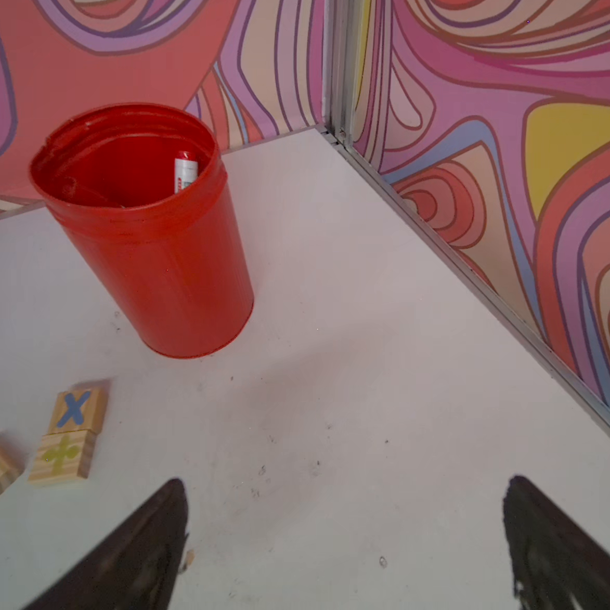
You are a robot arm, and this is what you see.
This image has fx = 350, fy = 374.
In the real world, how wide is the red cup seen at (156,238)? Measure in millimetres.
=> 99 mm
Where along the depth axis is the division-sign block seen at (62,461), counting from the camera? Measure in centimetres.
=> 24 cm
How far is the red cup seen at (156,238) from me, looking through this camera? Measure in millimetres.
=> 199 mm
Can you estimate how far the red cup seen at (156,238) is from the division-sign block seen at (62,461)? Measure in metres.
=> 0.17 m
